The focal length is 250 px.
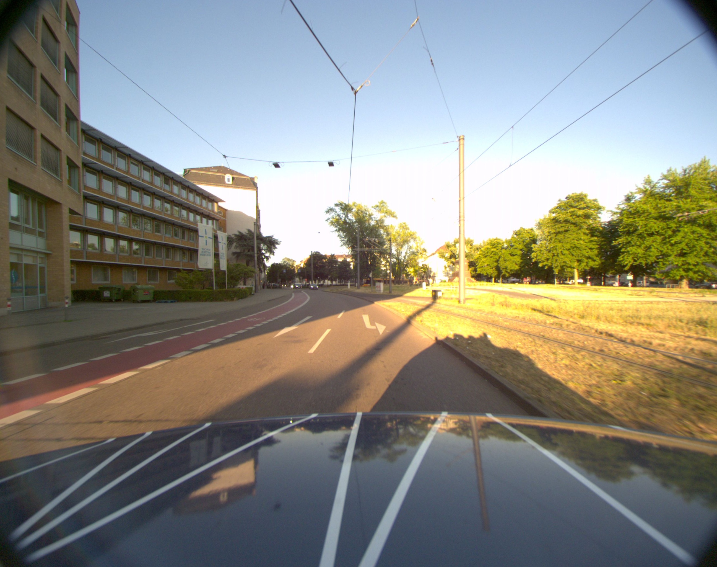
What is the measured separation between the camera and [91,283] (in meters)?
24.4

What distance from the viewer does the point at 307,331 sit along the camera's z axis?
30.3 ft

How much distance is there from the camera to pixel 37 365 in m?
6.01

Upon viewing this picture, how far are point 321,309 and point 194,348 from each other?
977cm

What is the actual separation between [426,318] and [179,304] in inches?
766

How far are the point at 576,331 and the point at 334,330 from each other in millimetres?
7908

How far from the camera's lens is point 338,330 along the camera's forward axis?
9069 mm

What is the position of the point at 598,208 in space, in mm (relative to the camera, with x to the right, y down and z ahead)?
(39780, -13009, 41956)

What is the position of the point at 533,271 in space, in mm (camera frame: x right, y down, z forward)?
(44778, -3852, 64849)

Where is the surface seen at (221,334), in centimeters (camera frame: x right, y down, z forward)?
(-507, 175, 921)

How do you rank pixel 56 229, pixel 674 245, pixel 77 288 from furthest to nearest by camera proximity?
pixel 674 245, pixel 77 288, pixel 56 229

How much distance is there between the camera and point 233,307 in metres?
19.4

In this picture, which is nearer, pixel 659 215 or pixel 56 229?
pixel 56 229

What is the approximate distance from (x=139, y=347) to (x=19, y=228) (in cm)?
1758

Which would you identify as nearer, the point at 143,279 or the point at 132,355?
the point at 132,355

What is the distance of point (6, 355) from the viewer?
660cm

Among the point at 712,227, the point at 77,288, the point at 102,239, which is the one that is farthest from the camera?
the point at 712,227

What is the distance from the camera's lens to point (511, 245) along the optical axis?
6930cm

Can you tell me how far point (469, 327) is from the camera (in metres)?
8.73

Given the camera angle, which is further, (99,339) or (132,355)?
(99,339)

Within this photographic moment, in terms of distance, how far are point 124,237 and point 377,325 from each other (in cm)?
3210

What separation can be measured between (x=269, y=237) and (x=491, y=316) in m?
41.1

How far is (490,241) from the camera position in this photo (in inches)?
3025
